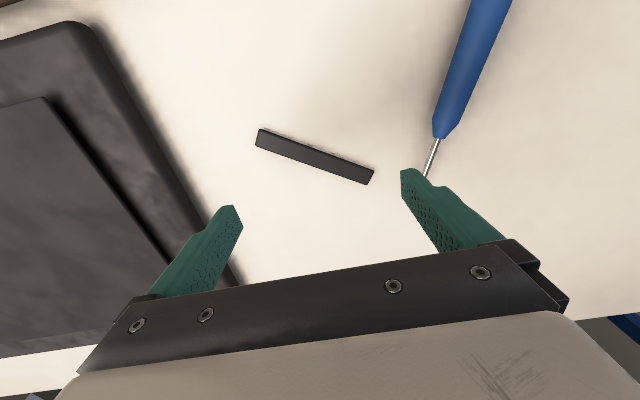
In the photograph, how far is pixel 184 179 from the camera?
23.5 cm

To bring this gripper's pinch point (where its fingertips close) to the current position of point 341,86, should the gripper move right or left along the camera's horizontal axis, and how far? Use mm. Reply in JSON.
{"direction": "right", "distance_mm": 21}

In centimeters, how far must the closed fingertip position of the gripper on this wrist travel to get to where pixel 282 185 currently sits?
9.6

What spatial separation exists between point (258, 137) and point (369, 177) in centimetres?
11.5

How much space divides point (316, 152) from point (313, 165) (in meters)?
0.01

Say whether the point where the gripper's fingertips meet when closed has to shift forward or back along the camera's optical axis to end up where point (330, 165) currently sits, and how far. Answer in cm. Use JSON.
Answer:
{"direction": "forward", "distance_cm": 7.2}

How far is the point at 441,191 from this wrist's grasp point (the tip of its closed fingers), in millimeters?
75

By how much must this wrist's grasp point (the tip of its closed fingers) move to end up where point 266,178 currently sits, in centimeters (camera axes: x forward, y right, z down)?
(8.3, -5.3, -2.3)

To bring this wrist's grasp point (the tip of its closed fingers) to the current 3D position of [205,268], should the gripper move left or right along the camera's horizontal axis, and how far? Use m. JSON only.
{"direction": "left", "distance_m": 0.054}

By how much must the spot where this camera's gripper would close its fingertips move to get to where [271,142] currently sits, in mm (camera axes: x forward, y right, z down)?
(60, -43, -54)

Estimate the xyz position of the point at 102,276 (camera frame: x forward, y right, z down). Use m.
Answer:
(0.257, -0.247, 0.087)

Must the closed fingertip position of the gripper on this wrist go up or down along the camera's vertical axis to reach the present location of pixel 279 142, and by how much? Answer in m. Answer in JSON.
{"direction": "up", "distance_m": 0.054}

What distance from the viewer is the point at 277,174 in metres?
0.23

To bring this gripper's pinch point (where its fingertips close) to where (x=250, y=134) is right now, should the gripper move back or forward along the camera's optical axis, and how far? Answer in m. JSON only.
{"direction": "forward", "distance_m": 0.061}

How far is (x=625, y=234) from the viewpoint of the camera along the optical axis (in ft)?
0.91

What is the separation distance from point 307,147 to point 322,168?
26mm

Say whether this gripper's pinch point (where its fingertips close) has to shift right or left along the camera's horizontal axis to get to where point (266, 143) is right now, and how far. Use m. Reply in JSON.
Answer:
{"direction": "left", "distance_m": 0.048}

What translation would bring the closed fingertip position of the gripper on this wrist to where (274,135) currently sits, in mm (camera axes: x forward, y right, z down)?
(57, -40, -60)

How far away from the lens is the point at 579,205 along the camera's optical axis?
10.12 inches

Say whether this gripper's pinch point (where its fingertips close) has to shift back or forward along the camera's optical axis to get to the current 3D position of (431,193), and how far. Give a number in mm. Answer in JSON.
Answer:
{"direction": "back", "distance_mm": 42}
